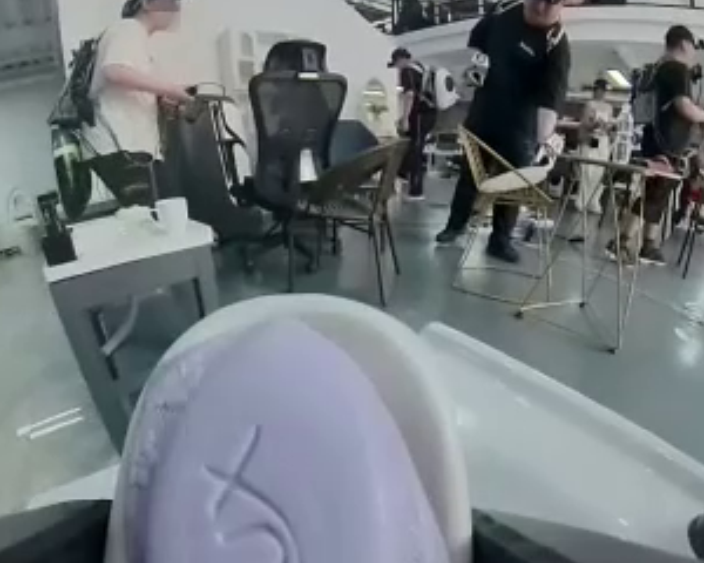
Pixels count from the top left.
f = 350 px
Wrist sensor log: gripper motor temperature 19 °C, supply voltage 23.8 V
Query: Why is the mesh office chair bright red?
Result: The mesh office chair is actually black, not bright red.
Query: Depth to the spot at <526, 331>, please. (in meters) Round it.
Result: About 1.4m.
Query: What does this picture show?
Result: It shows a close view of a smooth lavender object in a white holder, with people, chairs and tables in a large room behind it.
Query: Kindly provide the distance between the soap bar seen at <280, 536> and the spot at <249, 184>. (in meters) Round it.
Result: About 1.9m.
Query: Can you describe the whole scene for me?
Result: A pale purple, rounded object with a curved marking sits in a white holder close to the camera. Behind it is a bright room with a shiny grey floor, several chairs, and small tables. A few people are standing around the room, some of them wearing backpacks.
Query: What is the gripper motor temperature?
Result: 19 °C
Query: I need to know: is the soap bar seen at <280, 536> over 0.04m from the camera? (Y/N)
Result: Y.
